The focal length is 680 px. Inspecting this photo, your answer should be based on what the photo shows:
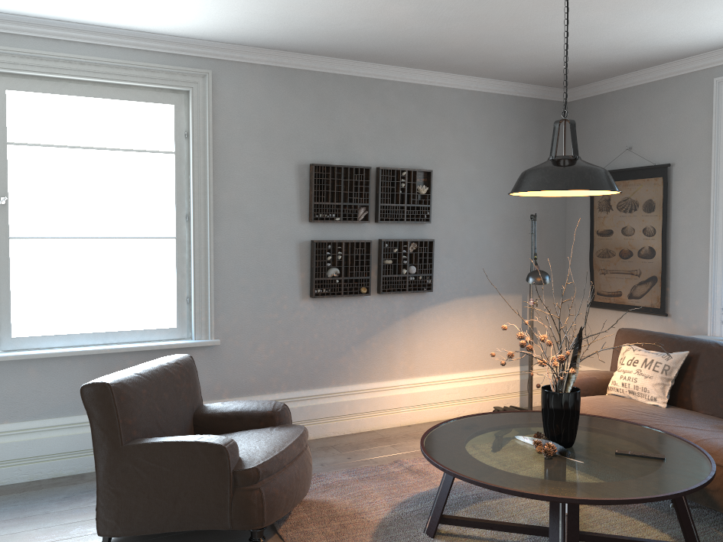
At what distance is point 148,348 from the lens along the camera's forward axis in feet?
14.2

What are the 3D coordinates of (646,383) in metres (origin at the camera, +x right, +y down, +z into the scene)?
(1.77, 0.70, 4.21)

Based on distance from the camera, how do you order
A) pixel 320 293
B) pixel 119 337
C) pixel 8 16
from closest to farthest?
pixel 8 16 → pixel 119 337 → pixel 320 293

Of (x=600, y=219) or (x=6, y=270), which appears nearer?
(x=6, y=270)

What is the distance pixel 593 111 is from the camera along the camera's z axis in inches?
223

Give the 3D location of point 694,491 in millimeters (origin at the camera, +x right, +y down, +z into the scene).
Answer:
(1294, 856, 2625)

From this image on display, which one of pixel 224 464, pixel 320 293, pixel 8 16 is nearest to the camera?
pixel 224 464

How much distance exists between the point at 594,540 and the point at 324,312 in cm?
247

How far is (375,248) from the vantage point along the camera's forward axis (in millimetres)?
5129

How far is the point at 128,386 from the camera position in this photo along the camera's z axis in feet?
10.7

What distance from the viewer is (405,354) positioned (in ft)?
17.4

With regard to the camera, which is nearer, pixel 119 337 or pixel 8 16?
pixel 8 16

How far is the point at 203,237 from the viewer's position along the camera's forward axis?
14.8 feet

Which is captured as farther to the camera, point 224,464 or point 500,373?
point 500,373

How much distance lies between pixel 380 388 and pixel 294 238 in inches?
52.7

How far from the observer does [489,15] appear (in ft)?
12.7

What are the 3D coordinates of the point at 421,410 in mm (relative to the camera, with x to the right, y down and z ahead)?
(469, 1100, 5332)

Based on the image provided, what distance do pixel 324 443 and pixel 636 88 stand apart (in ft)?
11.8

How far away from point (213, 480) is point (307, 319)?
1.97 metres

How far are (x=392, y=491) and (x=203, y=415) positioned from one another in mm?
1147

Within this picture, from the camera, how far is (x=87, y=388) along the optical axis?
3.19 meters

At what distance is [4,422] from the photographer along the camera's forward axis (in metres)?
4.06

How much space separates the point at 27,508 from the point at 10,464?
0.48 metres
